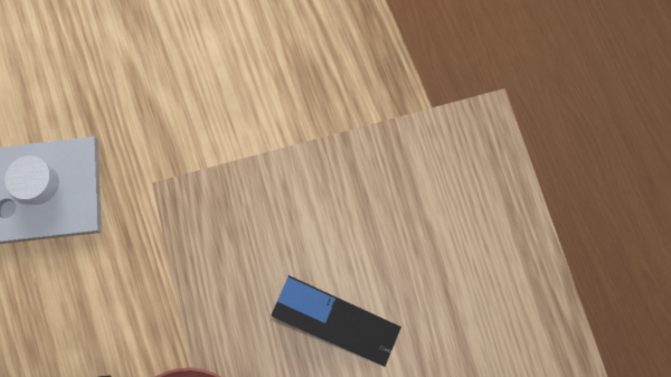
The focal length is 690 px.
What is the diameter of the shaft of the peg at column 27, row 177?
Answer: About 0.051 m
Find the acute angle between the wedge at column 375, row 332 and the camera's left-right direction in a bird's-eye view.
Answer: About 23°
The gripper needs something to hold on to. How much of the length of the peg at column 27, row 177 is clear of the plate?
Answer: About 0.027 m
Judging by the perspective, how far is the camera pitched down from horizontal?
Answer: About 75°
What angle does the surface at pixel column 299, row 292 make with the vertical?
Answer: About 77°
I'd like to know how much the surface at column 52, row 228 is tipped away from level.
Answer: About 1°
